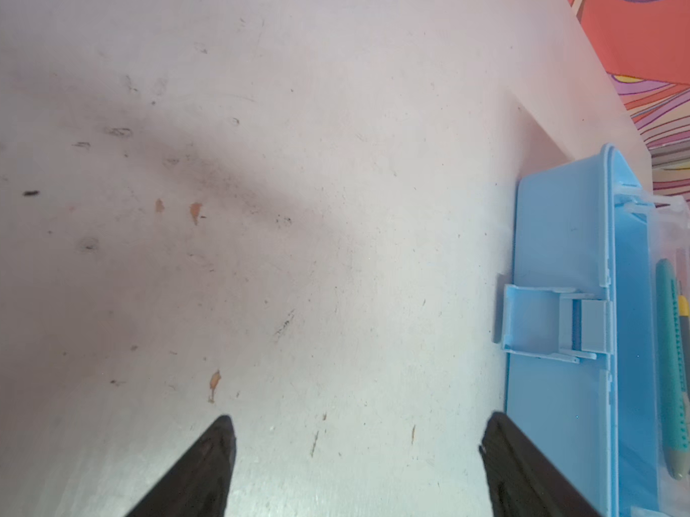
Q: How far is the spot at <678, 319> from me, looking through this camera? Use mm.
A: around 280 millimetres
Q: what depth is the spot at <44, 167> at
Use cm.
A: around 10.9 centimetres
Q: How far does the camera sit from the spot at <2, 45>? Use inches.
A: around 4.1 inches
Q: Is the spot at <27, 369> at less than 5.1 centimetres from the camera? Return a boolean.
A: false
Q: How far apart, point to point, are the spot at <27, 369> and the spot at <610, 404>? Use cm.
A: around 28.5 centimetres
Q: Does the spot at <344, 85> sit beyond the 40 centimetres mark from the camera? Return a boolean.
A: false
